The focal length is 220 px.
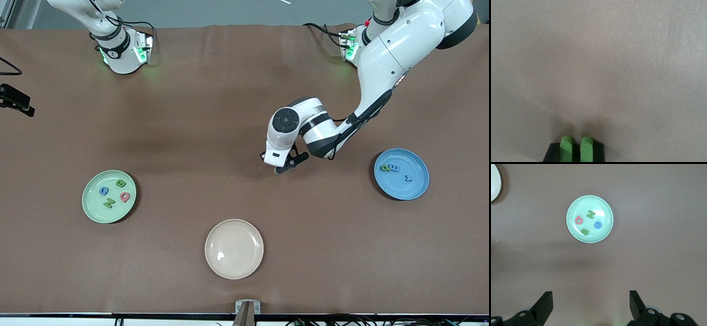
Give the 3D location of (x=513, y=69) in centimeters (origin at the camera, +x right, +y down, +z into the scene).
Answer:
(-5.6, -0.8, 14.3)

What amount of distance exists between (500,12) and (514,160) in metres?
0.104

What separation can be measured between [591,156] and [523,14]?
101 mm

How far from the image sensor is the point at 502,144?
15.7 cm

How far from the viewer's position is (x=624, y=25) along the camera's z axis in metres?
0.135

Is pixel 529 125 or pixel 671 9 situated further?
pixel 529 125

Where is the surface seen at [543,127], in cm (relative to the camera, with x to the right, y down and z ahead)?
(-3.9, 3.2, 15.3)

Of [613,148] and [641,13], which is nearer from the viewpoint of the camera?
[641,13]

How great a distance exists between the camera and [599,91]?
5.74 inches

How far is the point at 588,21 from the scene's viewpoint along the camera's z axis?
0.442 ft

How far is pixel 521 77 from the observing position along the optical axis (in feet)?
0.474

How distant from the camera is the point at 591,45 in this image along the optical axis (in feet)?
0.454

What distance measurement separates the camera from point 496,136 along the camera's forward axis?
0.156 metres

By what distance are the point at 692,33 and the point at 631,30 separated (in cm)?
3.6

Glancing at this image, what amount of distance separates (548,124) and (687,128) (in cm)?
9.4

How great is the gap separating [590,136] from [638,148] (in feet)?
0.113

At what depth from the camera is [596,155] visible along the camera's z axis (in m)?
0.142

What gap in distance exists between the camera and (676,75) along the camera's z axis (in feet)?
0.466

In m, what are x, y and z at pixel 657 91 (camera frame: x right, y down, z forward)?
(0.037, 0.007, 0.145)

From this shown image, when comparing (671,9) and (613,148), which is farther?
(613,148)

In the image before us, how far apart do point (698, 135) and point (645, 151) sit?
0.121 feet
